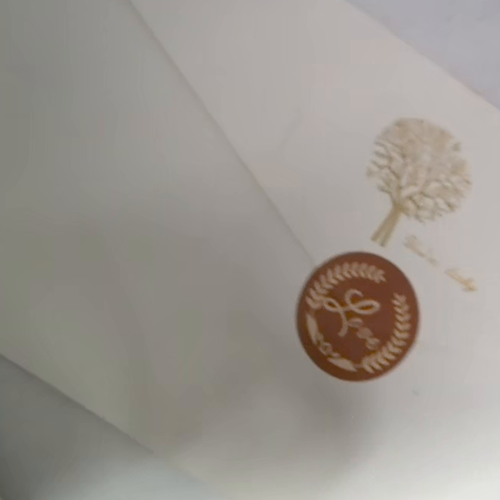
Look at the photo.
Is the brown seal seen at (358, 301) small enough across to fit a 10 millimeters opening?
Nope.
